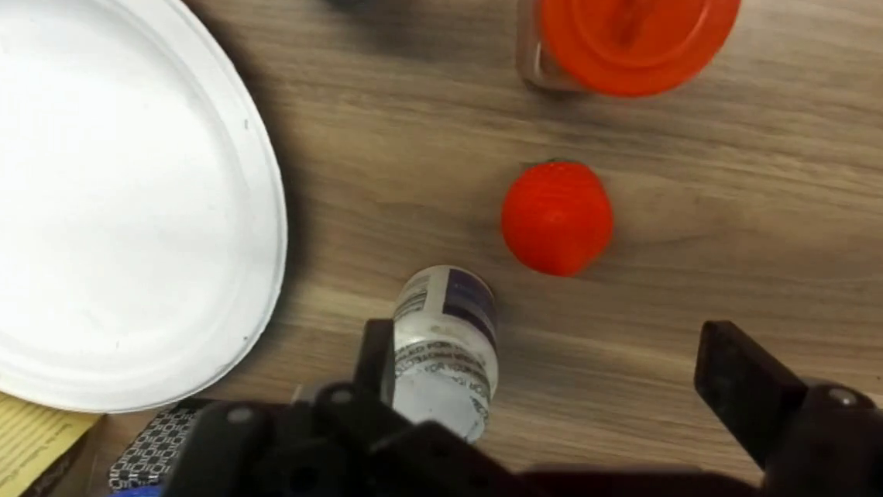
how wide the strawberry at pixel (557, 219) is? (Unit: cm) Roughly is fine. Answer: 4 cm
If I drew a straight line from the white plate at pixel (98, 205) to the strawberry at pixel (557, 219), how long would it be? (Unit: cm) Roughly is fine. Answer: 21 cm
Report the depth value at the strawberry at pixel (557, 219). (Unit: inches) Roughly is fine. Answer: 8 in
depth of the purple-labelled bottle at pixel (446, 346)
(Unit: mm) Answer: 194 mm
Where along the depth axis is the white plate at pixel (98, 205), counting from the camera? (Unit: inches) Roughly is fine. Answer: 10 in
